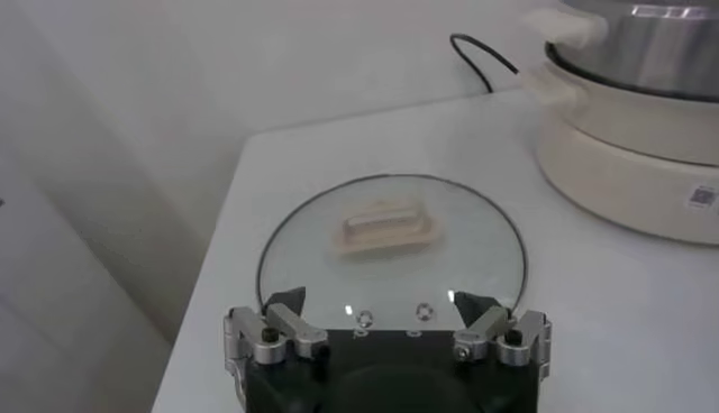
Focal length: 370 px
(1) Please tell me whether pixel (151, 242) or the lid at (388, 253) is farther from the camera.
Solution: pixel (151, 242)
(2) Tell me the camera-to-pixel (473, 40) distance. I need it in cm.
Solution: 54
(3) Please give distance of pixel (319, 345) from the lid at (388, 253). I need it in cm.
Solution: 25
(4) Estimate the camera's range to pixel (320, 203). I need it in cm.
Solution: 48
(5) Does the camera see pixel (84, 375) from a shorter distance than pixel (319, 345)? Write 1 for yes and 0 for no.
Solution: 0
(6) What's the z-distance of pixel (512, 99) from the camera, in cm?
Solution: 65
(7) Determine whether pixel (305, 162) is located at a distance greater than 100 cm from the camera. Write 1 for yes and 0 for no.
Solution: 0
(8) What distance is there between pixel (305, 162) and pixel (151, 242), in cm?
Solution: 45
